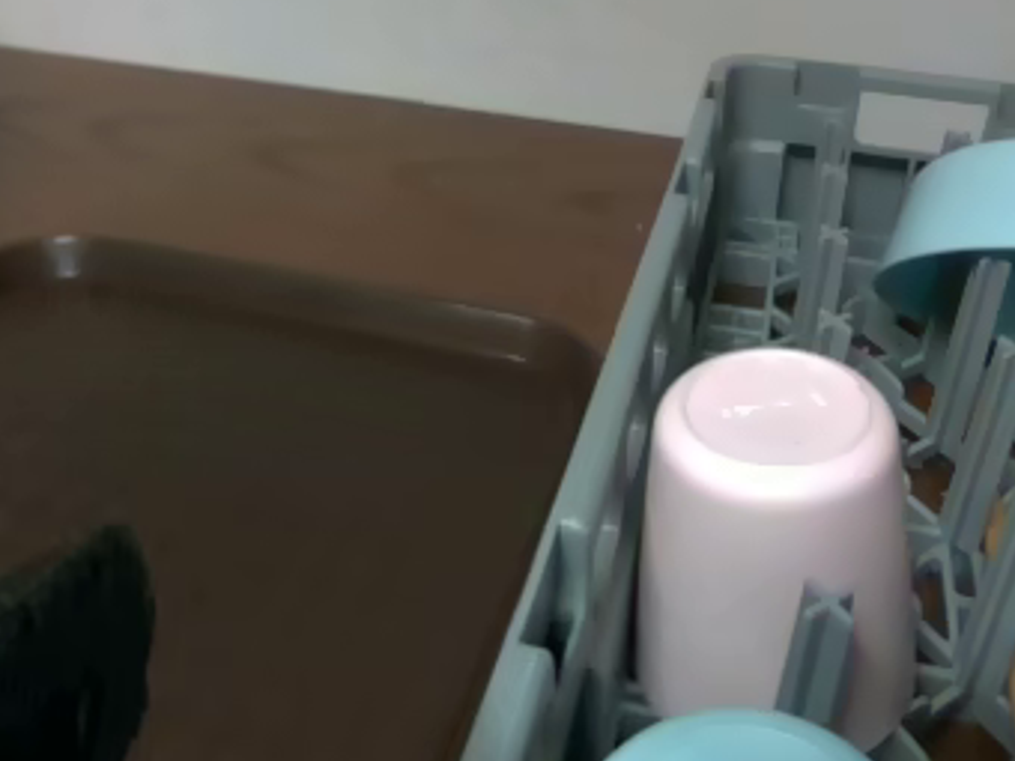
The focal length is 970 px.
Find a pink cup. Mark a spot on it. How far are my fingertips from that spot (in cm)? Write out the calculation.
Where the fingertips would meet: pixel (604, 602), depth ≈ 9.5 cm
Pink cup: pixel (777, 487), depth ≈ 20.8 cm
Forward = object depth − fingertip depth = 20.8 − 9.5 = 11.3 cm
Right of the fingertips ≈ 3.7 cm
Down from the fingertips ≈ 1.7 cm
Distance = √(forward² + right² + down²) = √(11.3² + 3.7² + 1.7²) = 12.0 cm
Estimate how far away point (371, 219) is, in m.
0.512
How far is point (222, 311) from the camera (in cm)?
43.0
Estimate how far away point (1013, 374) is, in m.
0.273
